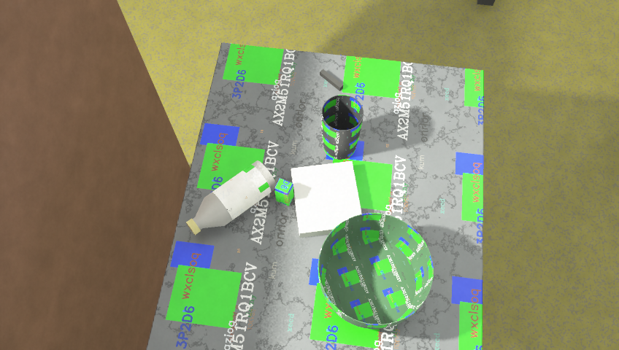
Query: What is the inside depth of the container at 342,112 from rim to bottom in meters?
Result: 0.13 m.
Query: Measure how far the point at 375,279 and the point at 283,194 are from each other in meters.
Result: 0.24 m.
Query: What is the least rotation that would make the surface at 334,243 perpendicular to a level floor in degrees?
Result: 11°.
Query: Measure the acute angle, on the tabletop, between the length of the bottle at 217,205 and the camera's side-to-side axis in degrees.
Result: 39°.
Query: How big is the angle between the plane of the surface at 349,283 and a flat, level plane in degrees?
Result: 0°.
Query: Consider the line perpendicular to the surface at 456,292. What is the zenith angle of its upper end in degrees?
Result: 0°.
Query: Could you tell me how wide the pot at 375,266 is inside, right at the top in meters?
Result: 0.20 m.
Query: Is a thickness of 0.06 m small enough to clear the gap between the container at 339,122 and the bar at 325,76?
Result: Yes.
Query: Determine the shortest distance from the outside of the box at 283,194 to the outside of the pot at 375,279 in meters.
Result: 0.12 m.
